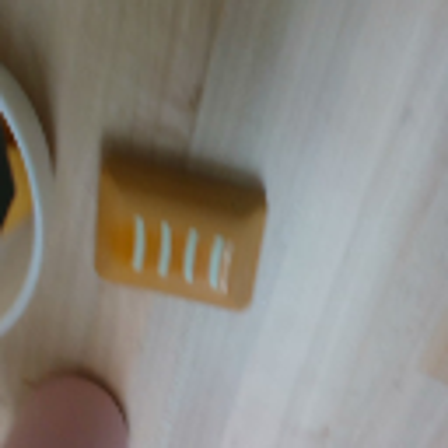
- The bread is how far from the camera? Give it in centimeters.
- roughly 22.6 cm
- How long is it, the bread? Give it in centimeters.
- roughly 8.7 cm
